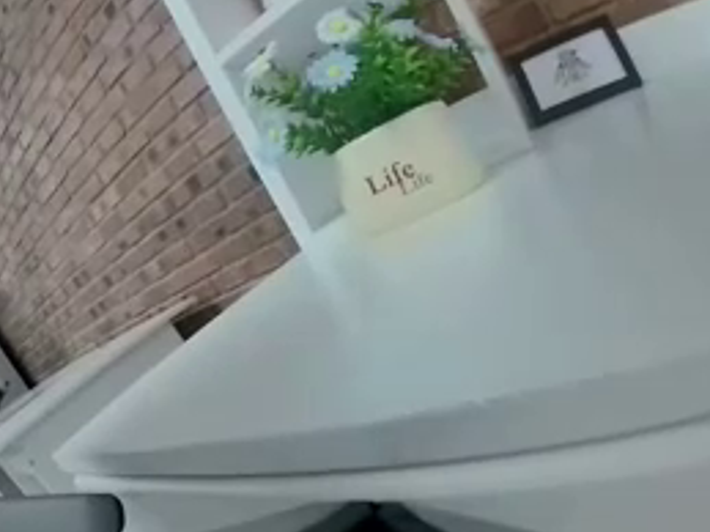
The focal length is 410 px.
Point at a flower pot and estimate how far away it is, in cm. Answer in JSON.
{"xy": [412, 165], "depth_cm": 30.2}
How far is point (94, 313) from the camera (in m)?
1.271
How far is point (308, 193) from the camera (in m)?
0.514
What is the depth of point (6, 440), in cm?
57.4
